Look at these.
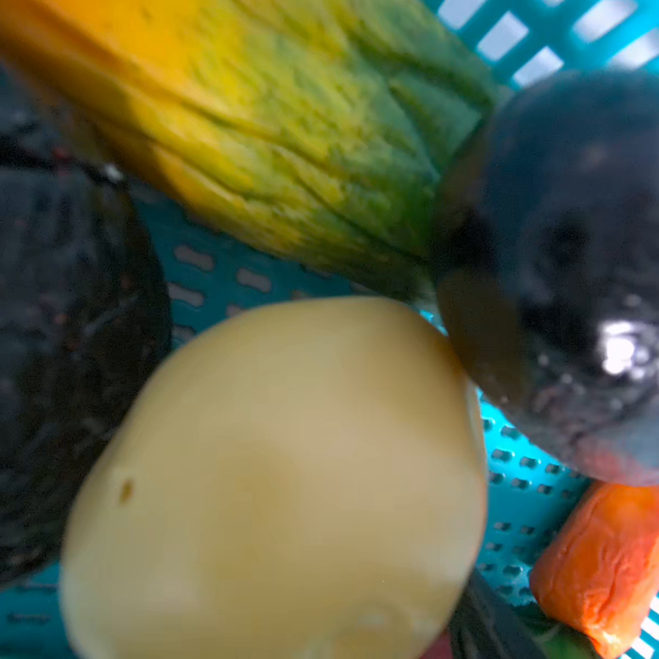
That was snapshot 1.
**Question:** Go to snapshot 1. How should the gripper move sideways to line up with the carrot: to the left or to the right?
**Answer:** right

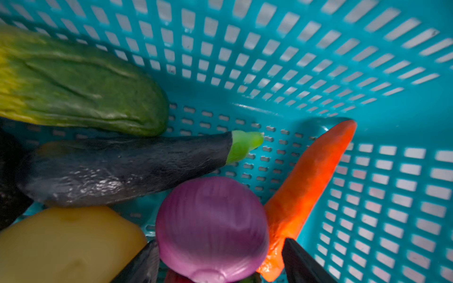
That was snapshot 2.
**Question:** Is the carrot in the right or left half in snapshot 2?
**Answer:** right

